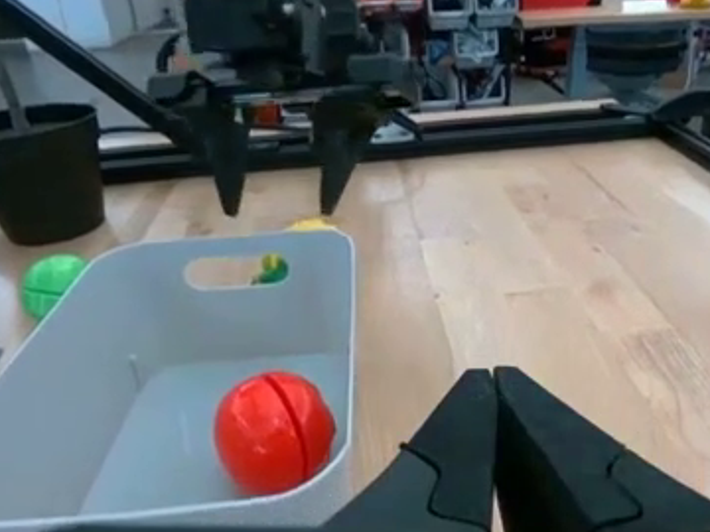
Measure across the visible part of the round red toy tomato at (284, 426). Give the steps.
Physical size: about 4.9 cm
Edge pixels: (221, 458), (327, 406)
Size in the image = sqrt((327 - 221)^2 + (458 - 406)^2) = 118 px
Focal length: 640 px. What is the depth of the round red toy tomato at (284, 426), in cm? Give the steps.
Distance = focal length * physical size / size in the image = 640 * 4.9 / 118 = 26.6 cm
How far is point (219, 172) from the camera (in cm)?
43.0
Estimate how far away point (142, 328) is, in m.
0.362
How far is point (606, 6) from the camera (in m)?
2.605
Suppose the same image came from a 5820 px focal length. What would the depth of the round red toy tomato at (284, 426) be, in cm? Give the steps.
Distance = focal length * physical size / size in the image = 5820 * 4.9 / 118 = 241.7 cm
